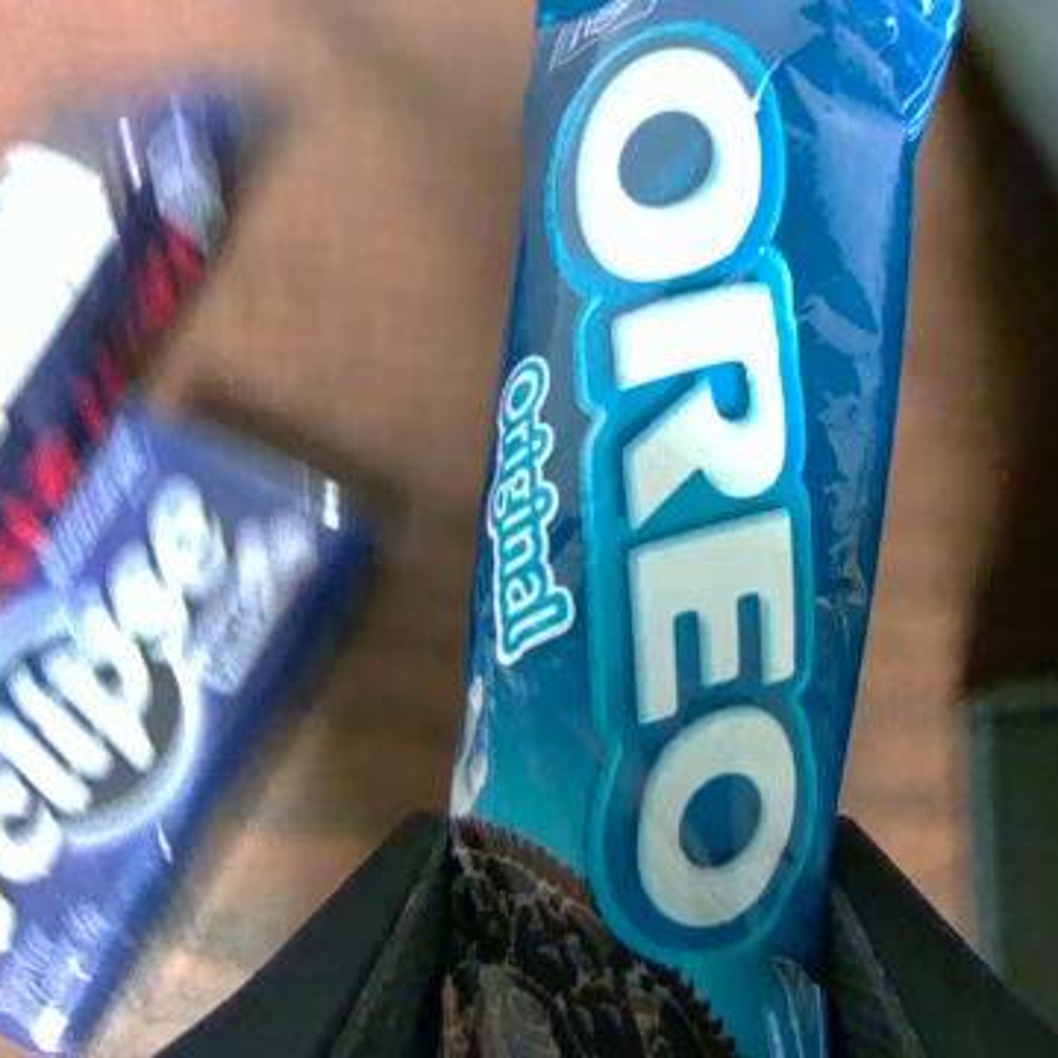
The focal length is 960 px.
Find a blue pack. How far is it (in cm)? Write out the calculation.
Position in the image: (724, 116)
Endpoints: (491, 480), (879, 531)
Size in pixels = √((879 − 491)² + (531 − 480)²) = 391 px
Physical size ≈ 3.5 cm
Distance = focal length × physical size ÷ size in pixels = 960 × 3.5 ÷ 391 = 8.6 cm
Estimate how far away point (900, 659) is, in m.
0.162
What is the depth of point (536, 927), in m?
0.077
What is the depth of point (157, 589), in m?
0.126
